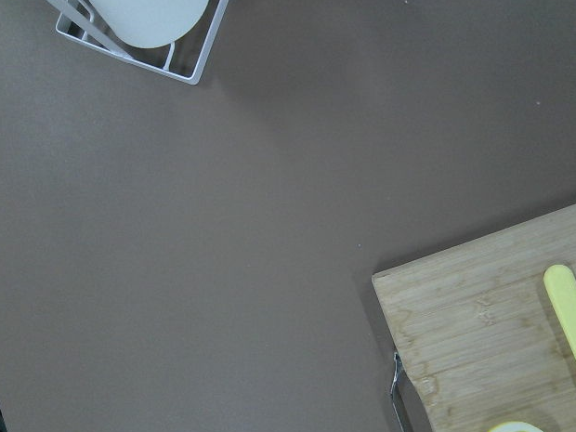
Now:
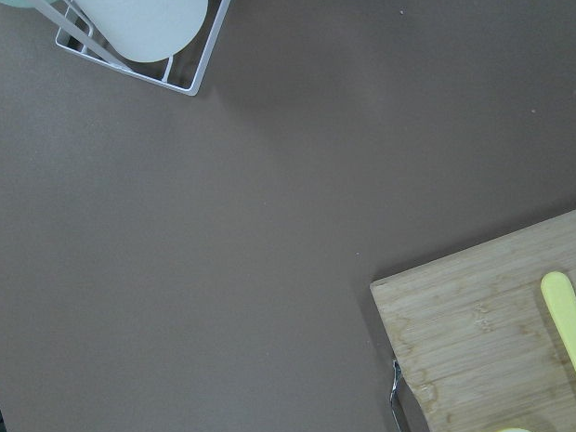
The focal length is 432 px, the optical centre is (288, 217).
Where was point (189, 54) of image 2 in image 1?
[191, 42]
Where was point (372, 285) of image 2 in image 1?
[373, 277]
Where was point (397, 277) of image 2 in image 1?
[398, 269]
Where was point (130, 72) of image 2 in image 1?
[131, 59]
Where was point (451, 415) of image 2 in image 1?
[452, 408]
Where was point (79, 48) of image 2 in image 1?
[79, 35]
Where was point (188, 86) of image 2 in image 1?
[189, 75]
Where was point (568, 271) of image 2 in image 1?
[571, 264]
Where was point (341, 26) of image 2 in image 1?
[345, 15]
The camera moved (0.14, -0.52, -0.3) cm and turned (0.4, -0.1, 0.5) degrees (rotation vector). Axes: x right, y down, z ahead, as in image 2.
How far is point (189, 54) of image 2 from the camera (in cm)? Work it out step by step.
Match in image 1: (191, 42)
Lens distortion: small
Without the rotation = (191, 42) rotated by (-0.4, 0.1, -0.5) degrees = (191, 46)
Shift in y = 46 - 54 = -8 px, too small to triangulate
Depth by eye: about 37.8 cm
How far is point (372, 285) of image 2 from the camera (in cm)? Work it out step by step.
Match in image 1: (373, 277)
Lens distortion: small
Without the rotation = (373, 277) rotated by (-0.4, 0.1, -0.5) degrees = (374, 279)
Shift in y = 279 - 285 = -6 px, too small to triangulate
Depth by eye: about 34.7 cm
